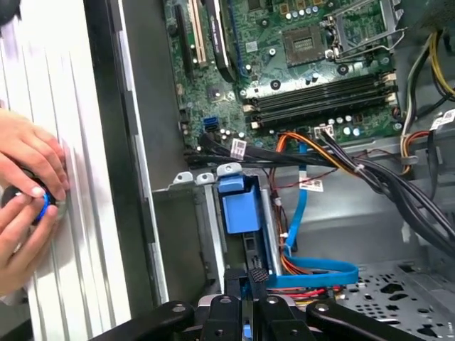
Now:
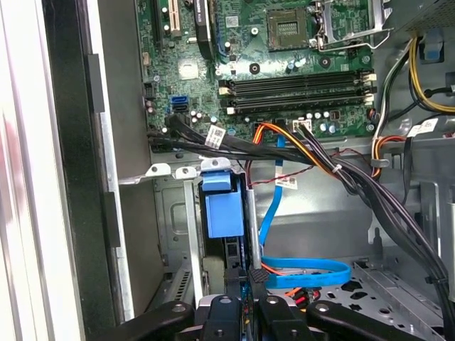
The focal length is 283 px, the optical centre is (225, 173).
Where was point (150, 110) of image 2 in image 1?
[185, 132]
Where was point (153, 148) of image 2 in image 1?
[190, 165]
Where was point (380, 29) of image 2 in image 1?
[394, 30]
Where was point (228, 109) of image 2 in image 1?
[253, 123]
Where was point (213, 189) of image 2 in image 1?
[228, 190]
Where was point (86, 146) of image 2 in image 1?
[125, 162]
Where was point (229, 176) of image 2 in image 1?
[243, 179]
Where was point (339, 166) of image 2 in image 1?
[361, 166]
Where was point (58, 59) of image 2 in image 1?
[103, 98]
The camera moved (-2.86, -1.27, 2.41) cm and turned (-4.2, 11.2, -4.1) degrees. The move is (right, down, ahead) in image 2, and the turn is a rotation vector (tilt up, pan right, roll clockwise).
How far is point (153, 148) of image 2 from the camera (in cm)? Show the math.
Same point in image 1: (190, 165)
Lens distortion: small
Corrected for the turn = (190, 165) rotated by (4.2, -11.2, 4.1) degrees = (133, 139)
Shift in x = 133 - 153 = -20 px
Pixels from centre = 133 - 225 = -92 px
Depth = (focal length * move right - pixels from centre * move ahead) / shift = (283 * (-2.86) - (-92) * 2.41) / (-20) = (-809.38 - (-221.72)) / (-20) = -587.66 / (-20) = 29.4 cm
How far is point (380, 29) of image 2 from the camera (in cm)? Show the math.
Same point in image 1: (394, 30)
Lens distortion: small
Corrected for the turn = (394, 30) rotated by (4.2, -11.2, 4.1) degrees = (340, 28)
Shift in x = 340 - 380 = -40 px
Pixels from centre = 340 - 225 = 115 px
Depth = (focal length * move right - pixels from centre * move ahead) / shift = (283 * (-2.86) - 115 * 2.41) / (-40) = (-809.38 - 277.15) / (-40) = -1086.53 / (-40) = 27.2 cm
